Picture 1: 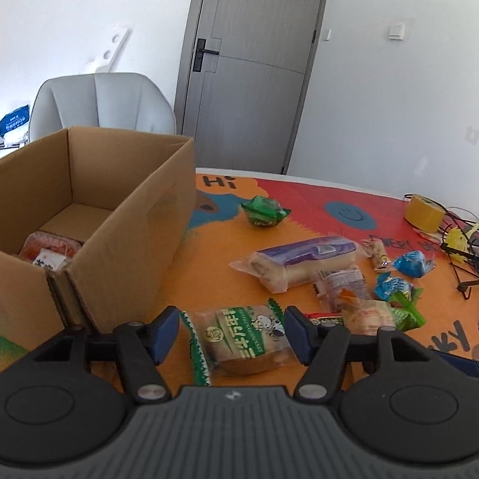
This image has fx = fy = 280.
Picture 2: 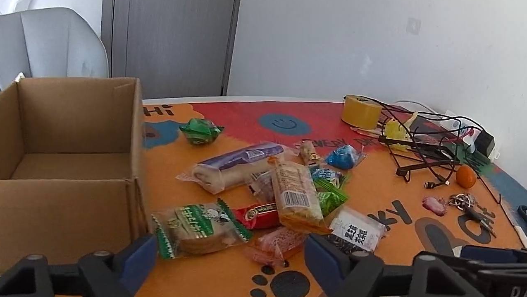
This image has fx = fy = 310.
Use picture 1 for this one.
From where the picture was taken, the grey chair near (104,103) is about 68.1 cm away.
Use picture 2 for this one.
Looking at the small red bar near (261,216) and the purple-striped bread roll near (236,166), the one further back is the purple-striped bread roll.
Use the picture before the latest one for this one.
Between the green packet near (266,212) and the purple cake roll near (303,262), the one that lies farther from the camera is the green packet.
